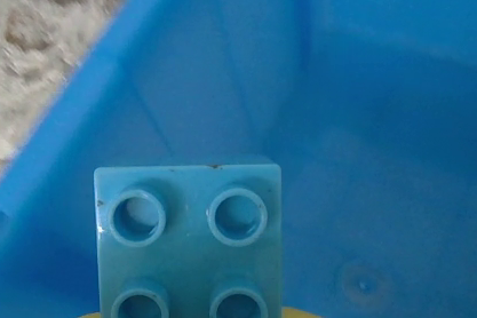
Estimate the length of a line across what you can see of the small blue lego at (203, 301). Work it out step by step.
Actual size ≈ 3.0 cm
Opposite edges: (101, 304), (280, 299)
Size in pixels = √((280 - 101)² + (304 - 299)²) = 179 px
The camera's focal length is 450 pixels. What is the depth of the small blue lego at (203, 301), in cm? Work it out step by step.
Depth = focal length · actual size / size in pixels = 450 · 3.0 / 179 = 7.5 cm
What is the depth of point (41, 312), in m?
0.106
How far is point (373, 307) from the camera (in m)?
0.165
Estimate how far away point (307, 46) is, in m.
0.204
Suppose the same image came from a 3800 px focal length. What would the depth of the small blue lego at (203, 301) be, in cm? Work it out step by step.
Depth = focal length · actual size / size in pixels = 3800 · 3.0 / 179 = 63.7 cm
